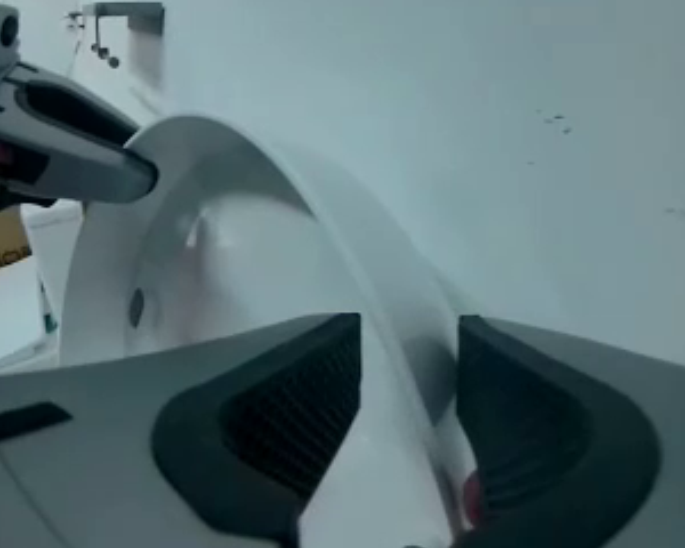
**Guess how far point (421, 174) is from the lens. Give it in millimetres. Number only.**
177

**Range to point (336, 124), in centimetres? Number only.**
21.1

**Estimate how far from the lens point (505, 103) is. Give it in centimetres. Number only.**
12.7

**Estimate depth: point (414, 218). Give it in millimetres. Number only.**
193

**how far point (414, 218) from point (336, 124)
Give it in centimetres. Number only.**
8.1

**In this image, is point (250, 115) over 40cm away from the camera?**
nope

